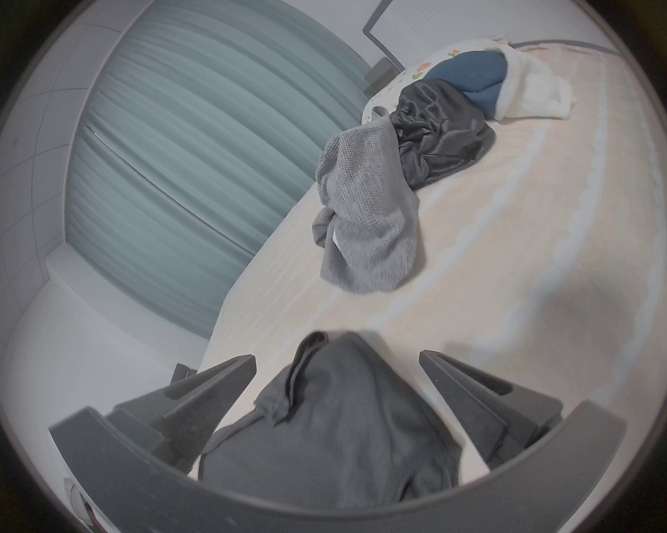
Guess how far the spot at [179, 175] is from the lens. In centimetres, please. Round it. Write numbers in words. One hundred centimetres.
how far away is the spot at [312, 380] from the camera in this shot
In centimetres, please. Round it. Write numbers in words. Sixteen centimetres.
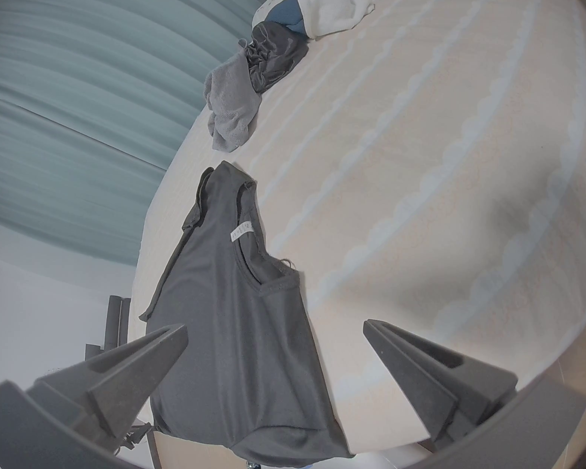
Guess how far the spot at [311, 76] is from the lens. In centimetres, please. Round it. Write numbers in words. Twenty-seven centimetres.
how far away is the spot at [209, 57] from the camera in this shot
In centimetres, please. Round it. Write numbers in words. Ninety-five centimetres.
